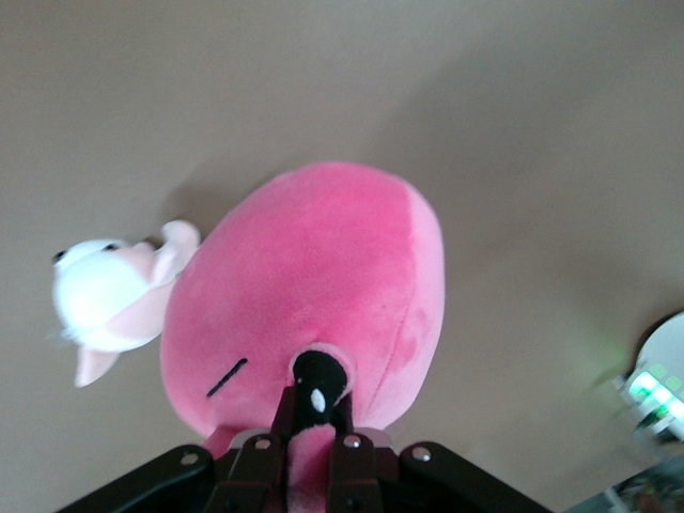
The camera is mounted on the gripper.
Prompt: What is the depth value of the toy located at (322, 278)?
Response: 168 millimeters

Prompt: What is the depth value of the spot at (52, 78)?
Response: 439 millimeters

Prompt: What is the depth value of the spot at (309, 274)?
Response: 169 millimeters

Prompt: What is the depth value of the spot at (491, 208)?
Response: 505 millimeters

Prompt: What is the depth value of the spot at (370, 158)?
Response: 479 millimeters

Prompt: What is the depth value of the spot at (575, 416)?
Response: 630 millimeters

